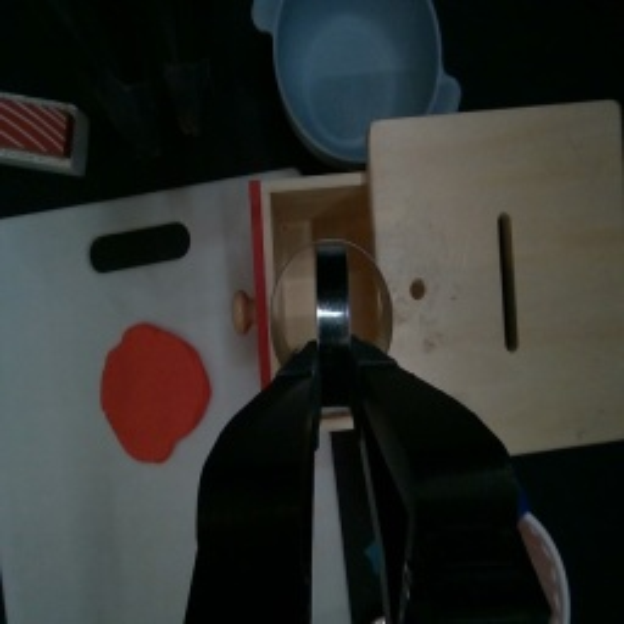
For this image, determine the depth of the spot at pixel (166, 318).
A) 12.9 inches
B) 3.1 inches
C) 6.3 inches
A)
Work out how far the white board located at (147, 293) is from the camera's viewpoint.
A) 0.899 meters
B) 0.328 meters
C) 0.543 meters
B)
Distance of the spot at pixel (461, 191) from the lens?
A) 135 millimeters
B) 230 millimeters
B)
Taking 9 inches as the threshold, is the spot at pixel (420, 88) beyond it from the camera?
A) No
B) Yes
B)
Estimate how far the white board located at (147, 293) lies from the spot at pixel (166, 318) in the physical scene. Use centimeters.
2.3 centimeters
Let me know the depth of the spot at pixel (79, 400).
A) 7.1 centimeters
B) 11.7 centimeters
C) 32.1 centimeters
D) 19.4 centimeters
C)
